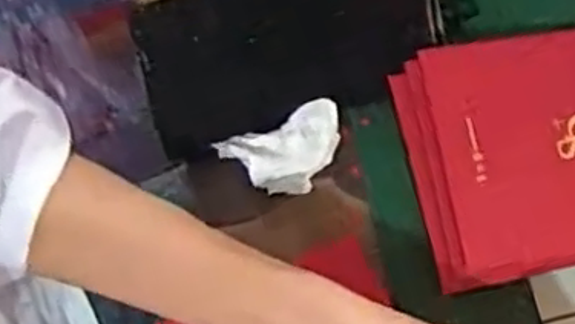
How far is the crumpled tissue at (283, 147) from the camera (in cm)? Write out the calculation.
Endpoints: (219, 157), (337, 105)
Actual span ≈ 8.3 cm
Apparent span = √((337 - 219)² + (157 - 105)²) = 129 px
Focal length ≈ 880 px
Depth = focal length × actual span / apparent span = 880 × 8.3 / 129 = 56.6 cm
